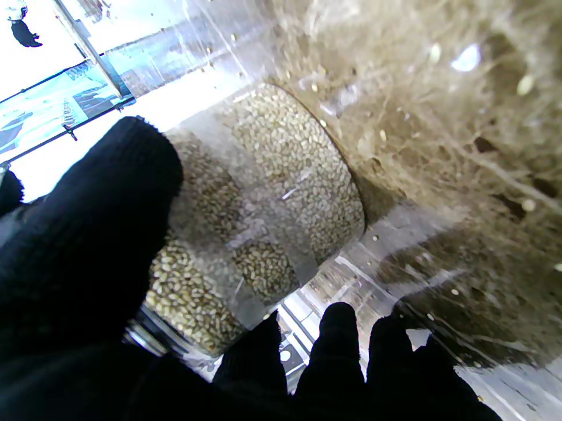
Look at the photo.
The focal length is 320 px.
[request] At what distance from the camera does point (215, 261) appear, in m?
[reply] 0.095 m
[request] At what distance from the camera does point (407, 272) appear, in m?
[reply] 0.120 m
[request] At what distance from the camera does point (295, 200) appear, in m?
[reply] 0.104 m
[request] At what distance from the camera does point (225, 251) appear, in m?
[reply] 0.096 m
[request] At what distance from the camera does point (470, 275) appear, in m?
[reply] 0.088 m
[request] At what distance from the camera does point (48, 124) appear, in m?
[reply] 2.088 m
